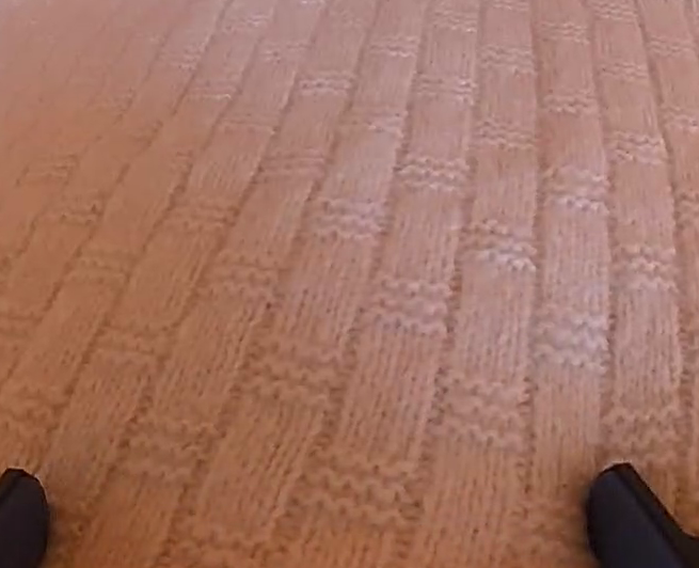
Query: the camera and the cream knitted sweater located at [336, 266] less than 300 mm apart? Reply YES or NO.
Result: YES.
Query: Relative to the camera, is the point at [73, 202] farther off than the point at [553, 320]? Reply YES or NO.
Result: YES.
Query: Estimate how far the cream knitted sweater located at [336, 266] lies from the point at [384, 241] in the physical scene. I need it in millimeters.
Result: Approximately 14 mm.
